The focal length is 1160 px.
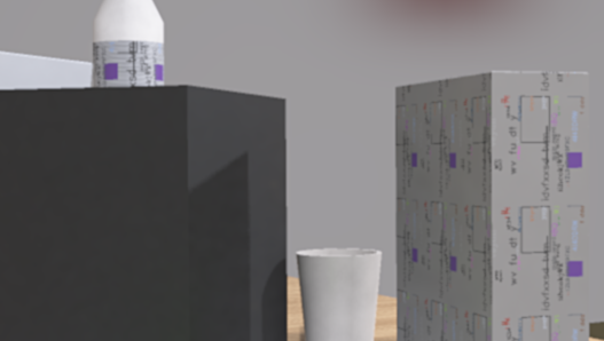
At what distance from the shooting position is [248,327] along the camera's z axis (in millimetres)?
808

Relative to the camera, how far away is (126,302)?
71.7cm

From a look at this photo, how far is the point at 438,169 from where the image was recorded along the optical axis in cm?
76.0

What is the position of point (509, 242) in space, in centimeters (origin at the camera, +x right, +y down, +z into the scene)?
(12.3, 4.3, 68.7)

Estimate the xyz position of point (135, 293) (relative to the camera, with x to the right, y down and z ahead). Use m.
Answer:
(-0.102, 0.076, 0.715)

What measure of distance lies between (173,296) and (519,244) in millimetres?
212

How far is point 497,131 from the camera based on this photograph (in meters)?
0.684

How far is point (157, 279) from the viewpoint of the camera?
2.331 ft

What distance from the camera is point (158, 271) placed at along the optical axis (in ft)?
2.330

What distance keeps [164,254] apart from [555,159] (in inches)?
9.61

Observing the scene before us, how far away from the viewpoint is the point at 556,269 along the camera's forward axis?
69.6 centimetres

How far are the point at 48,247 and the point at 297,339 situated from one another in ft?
1.376

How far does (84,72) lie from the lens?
2.737 feet

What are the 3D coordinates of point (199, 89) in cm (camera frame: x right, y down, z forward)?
(-6.3, -5.0, 72.3)

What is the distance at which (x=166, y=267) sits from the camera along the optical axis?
27.90 inches
